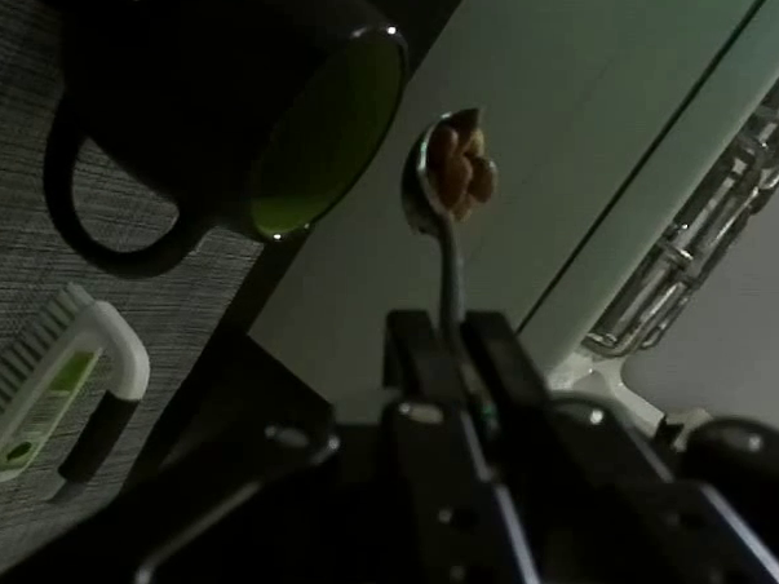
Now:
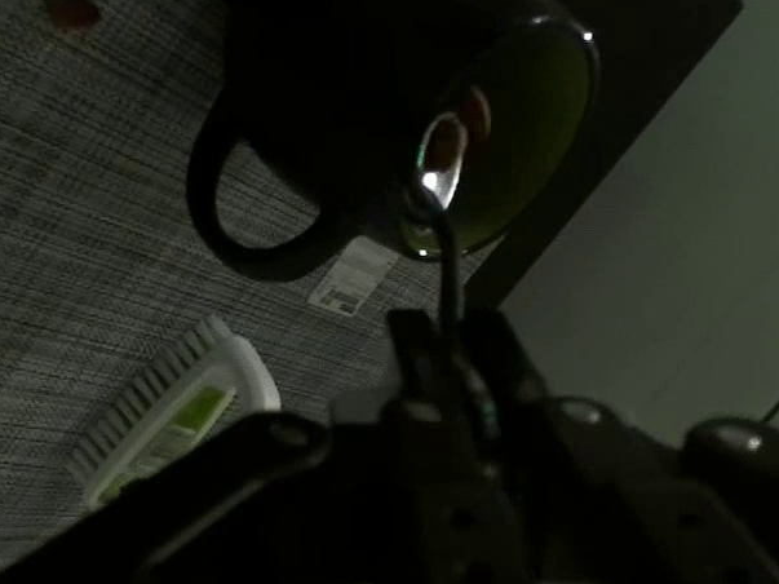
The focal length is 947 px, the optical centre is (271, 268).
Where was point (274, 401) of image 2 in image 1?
[141, 352]
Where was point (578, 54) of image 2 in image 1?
[392, 51]
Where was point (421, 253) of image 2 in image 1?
[275, 237]
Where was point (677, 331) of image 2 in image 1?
[477, 212]
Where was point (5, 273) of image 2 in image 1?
out of view
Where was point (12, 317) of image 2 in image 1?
out of view
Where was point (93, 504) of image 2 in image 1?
out of view
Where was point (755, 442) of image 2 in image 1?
on the gripper
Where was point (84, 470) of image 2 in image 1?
out of view
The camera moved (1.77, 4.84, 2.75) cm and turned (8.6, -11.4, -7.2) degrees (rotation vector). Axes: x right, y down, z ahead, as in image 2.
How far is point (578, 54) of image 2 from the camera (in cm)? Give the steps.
In image 1: (392, 51)
Lens distortion: small
Without the rotation = (392, 51) rotated by (-8.6, 11.4, 7.2) degrees = (605, 219)
Shift in y = 219 - 54 = 165 px
Pixels from centre = 219 - 268 = -49 px
Depth = (focal length × move down - pixels from centre × move ahead) / shift = (947 × 4.84 - (-49) × 2.75) / 165 = (4583.48 - (-134.75)) / 165 = 4718.23 / 165 = 28.6 cm
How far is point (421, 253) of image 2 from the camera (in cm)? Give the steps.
In image 1: (275, 237)
Lens distortion: small
Without the rotation = (275, 237) rotated by (-8.6, 11.4, 7.2) degrees = (462, 394)
Shift in y = 394 - 253 = 141 px
Pixels from centre = 394 - 268 = 126 px
Depth = (focal length × move down - pixels from centre × move ahead) / shift = (947 × 4.84 - 126 × 2.75) / 141 = (4583.48 - 346.5) / 141 = 4236.98 / 141 = 30.0 cm
